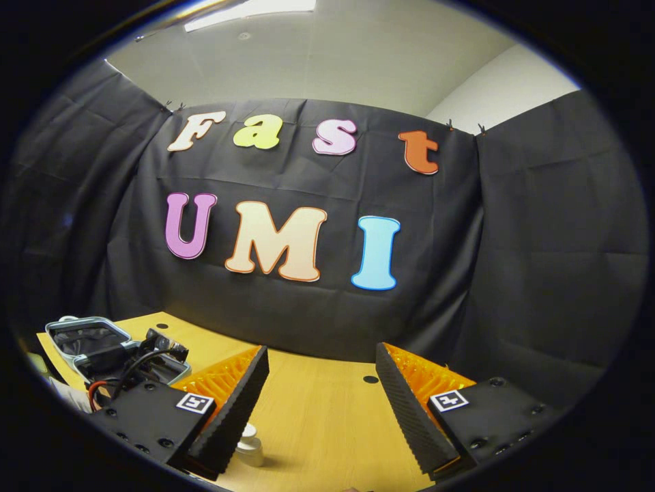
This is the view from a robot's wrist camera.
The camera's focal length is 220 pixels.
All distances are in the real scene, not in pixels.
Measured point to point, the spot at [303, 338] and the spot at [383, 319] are 32.7 cm apart.
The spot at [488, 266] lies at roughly 72.1 cm from the camera.
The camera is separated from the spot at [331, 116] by 95.4 cm.
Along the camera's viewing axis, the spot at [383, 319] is 79.6 cm out.
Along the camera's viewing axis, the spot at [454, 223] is 83.4 cm out.
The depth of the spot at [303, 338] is 78.5 cm.
